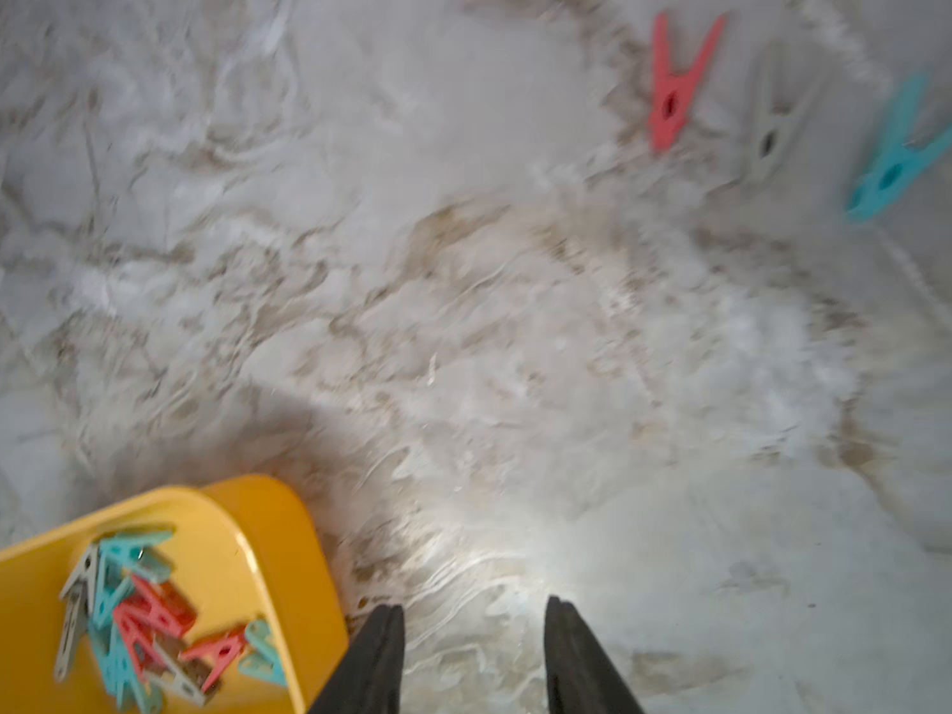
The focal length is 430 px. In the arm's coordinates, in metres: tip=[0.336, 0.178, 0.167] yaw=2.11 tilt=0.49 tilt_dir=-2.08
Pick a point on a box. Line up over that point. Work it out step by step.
Box: at (24, 598)
Where the gripper would land: (549, 467)
Error right in the picture ≈ -0.360 m
Error up in the picture ≈ -0.101 m
Picture right, in the arm's axes = (cos(yaw), sin(yaw)) = (cos(2.11), sin(2.11)) = (-0.513, 0.858)
Picture up, in the arm's axes = (-sin(yaw), cos(yaw)) = (-0.858, -0.513)
Move = error right · picture right + error up · picture up = -0.360 · (-0.513, 0.858) + (-0.101) · (-0.858, -0.513) = (0.271, -0.257) m
Target = tip + move = (0.336, 0.178) + (0.271, -0.257) = (0.607, -0.079) m
Distance to move = √(0.271² + (-0.257)²) = 0.373 m
Lined up before the move (within 0.02 m)? 0.373 ≥ 0.02, so no
